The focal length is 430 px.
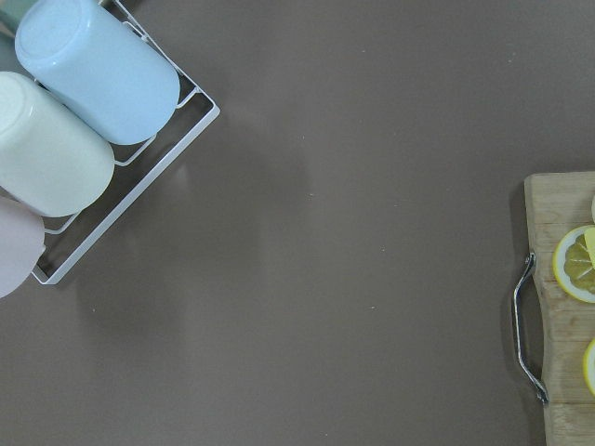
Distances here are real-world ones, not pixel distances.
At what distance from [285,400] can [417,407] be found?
106mm

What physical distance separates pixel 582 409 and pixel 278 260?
10.00 inches

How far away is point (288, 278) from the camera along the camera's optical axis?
372 mm

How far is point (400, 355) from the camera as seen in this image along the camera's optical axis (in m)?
0.351

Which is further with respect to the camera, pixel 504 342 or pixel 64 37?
pixel 504 342

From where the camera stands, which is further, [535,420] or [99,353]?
[99,353]

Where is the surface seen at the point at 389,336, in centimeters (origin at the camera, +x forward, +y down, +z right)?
(35.4, 9.1, 7.4)

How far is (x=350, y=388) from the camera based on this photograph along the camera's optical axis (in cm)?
35.3

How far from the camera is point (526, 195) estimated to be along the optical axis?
346 mm

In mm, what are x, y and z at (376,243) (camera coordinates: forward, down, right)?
(365, 15, 66)

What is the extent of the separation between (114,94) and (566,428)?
0.392 meters

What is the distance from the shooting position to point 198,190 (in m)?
0.394

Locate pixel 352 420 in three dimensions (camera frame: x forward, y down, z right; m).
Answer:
(0.349, 0.158, 0.044)

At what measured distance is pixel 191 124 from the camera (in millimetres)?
401

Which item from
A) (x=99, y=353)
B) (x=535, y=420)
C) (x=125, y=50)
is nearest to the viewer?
(x=125, y=50)

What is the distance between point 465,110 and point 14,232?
1.185ft

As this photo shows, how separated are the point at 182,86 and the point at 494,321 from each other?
339mm

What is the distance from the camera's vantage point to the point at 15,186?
27.8 cm

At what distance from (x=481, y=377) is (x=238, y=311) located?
20.4cm

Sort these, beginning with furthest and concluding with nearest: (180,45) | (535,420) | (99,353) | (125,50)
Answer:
(180,45)
(99,353)
(535,420)
(125,50)

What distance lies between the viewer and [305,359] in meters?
0.361

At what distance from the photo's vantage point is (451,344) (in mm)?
347

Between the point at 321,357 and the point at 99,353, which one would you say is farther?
the point at 99,353
